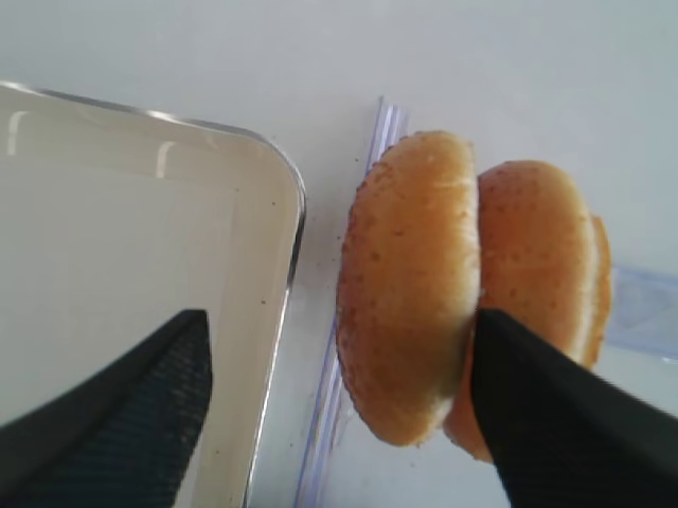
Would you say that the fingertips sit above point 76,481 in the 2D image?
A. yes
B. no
A
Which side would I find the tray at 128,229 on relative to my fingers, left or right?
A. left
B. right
A
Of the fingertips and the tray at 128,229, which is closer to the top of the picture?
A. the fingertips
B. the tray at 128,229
B
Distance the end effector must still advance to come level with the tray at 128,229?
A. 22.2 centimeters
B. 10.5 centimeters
B
